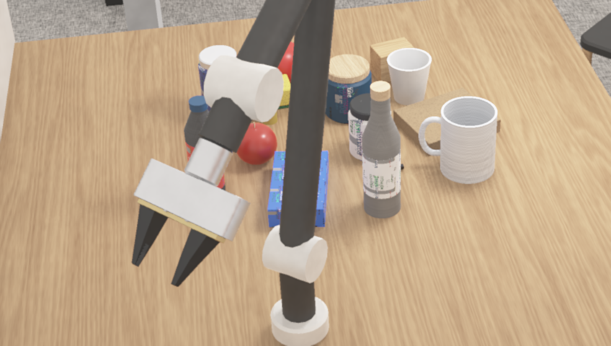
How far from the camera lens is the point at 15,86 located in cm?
235.2

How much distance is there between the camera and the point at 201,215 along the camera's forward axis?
4.428 ft

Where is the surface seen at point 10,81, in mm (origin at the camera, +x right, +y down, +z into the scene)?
(-569, -176, 2366)

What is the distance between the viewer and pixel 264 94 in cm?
136.8

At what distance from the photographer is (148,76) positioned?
2.355 meters

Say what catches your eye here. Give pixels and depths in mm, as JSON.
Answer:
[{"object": "cup", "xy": [408, 74], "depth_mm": 2178}, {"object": "bottle", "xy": [381, 156], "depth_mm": 1896}]

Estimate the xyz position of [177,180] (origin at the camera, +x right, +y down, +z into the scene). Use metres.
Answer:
(-0.144, 0.009, 1.381)

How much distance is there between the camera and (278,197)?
1.967 meters

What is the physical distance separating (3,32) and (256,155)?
24.73 inches

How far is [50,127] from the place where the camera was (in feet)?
7.319

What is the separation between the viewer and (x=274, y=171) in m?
2.023

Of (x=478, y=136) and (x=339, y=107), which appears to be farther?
(x=339, y=107)

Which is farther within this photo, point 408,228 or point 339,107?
point 339,107

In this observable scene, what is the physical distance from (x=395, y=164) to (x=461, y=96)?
1.107 ft

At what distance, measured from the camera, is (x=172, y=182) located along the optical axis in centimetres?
138.4

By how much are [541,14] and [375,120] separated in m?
0.740

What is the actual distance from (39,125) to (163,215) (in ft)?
2.981

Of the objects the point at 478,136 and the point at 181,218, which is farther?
the point at 478,136
